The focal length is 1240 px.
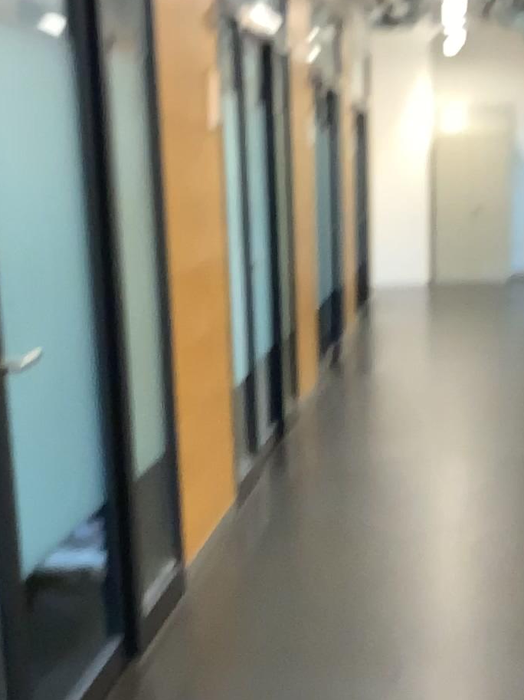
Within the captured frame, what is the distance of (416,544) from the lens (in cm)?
460

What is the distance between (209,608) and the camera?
13.1 feet

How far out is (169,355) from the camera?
414 centimetres

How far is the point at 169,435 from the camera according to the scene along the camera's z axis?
163 inches

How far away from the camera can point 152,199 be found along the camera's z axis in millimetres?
4067

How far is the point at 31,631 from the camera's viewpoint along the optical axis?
3.82 m

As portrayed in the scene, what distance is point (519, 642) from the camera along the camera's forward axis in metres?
3.59

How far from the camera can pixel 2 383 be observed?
2591 millimetres

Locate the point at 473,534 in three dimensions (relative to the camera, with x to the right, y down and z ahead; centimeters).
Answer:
(81, 70, 470)

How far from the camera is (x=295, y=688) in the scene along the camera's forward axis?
10.9 feet
